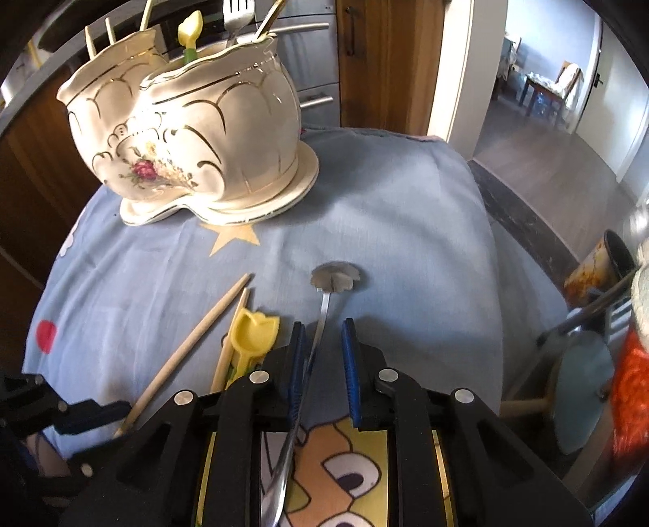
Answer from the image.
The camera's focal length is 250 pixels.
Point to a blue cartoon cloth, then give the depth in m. (405, 211), 0.164m
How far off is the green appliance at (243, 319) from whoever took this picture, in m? I can't answer that: there isn't a green appliance in the photo.
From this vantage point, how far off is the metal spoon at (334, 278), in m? Somewhere near 0.143m.
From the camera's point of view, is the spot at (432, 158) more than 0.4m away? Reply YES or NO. NO.
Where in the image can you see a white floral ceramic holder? (194, 134)
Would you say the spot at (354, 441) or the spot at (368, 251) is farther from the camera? The spot at (368, 251) is more distant.
